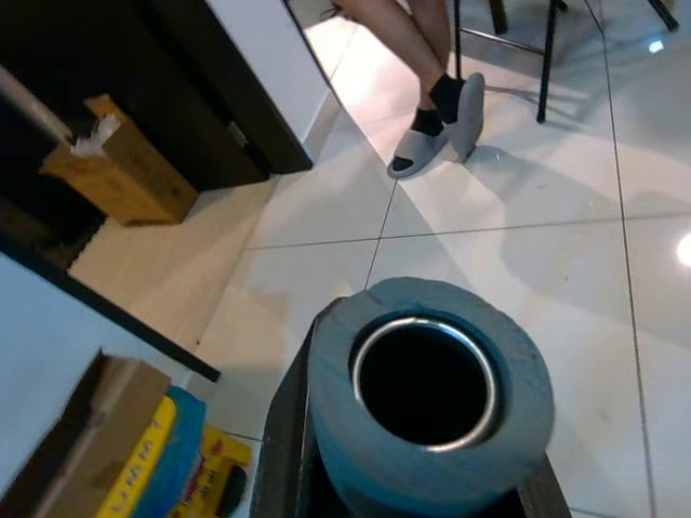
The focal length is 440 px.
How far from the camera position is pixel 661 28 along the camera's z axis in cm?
123.8

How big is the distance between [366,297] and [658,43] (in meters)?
1.569

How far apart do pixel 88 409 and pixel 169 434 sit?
161mm

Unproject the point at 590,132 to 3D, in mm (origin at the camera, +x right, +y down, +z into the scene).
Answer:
(649, -335, 1132)

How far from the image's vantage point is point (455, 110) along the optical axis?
115.6 cm

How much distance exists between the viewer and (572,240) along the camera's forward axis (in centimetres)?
97.4

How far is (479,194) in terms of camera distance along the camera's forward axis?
46.33 inches

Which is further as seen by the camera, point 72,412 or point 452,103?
point 452,103

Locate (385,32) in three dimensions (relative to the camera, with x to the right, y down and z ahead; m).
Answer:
(0.104, -0.585, 1.109)

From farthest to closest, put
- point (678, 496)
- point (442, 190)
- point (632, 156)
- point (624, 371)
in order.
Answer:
point (442, 190)
point (632, 156)
point (624, 371)
point (678, 496)

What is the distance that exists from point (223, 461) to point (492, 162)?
3.349 ft

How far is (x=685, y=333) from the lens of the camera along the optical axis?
77.4 cm

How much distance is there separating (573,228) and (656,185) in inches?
7.79

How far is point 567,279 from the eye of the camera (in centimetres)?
92.7

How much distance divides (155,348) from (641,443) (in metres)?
0.983

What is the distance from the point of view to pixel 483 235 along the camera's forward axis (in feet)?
3.567

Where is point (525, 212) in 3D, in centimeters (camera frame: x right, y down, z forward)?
(44.7, -11.6, 107.3)

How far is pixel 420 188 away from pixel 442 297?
1.266 m

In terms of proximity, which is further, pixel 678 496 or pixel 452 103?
pixel 452 103

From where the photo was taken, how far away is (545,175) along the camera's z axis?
111.3 cm

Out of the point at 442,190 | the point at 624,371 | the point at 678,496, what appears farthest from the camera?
the point at 442,190

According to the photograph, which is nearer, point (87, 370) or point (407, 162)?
point (87, 370)

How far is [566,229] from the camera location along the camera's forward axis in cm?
99.5
